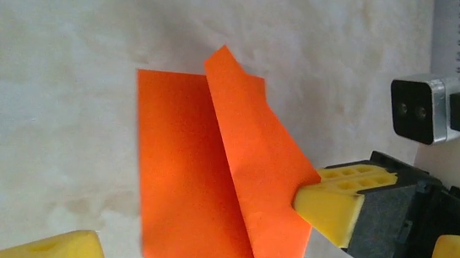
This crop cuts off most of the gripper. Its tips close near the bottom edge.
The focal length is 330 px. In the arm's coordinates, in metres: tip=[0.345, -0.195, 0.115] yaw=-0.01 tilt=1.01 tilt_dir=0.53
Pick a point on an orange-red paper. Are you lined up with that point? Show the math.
Orange-red paper: pixel (218, 180)
Where the gripper would land, going straight down: (92, 201)
Error right in the image ≈ 0.076 m
Error up in the image ≈ 0.001 m
Image right, in the arm's axes = (cos(yaw), sin(yaw)) = (cos(-0.01), sin(-0.01)) = (1.000, -0.010)
Image up, in the arm's axes = (-sin(yaw), cos(yaw)) = (0.010, 1.000)
Move = error right × image right + error up × image up = 0.076 × (1.000, -0.010) + 0.001 × (0.010, 1.000) = (0.076, 0.000) m
New position = tip + move = (0.345, -0.195) + (0.076, 0.000) = (0.421, -0.195) m
Length of the move = √(0.076² + 0.000²) = 0.076 m
Lined up (within 0.02 m)? 0.076 ≥ 0.02, so no
